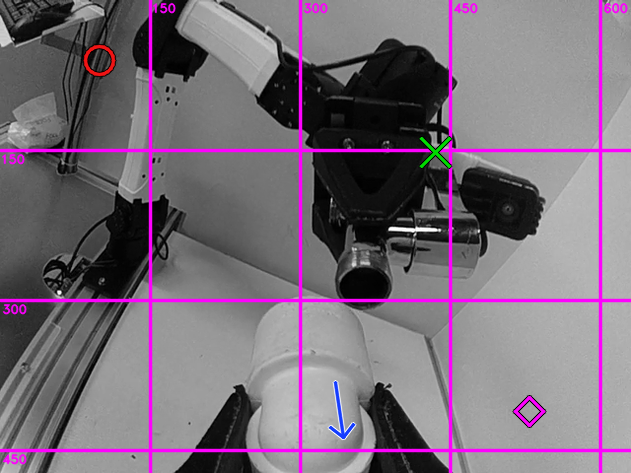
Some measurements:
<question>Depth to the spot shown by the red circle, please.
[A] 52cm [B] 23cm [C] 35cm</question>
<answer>[A]</answer>
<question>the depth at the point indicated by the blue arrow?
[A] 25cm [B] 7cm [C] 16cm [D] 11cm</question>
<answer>[B]</answer>
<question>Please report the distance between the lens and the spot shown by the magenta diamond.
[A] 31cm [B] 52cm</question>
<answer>[B]</answer>
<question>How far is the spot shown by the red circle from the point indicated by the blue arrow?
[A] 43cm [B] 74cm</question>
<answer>[B]</answer>
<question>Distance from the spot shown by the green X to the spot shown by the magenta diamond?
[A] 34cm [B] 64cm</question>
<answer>[B]</answer>
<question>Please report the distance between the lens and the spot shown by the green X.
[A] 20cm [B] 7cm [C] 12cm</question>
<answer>[A]</answer>
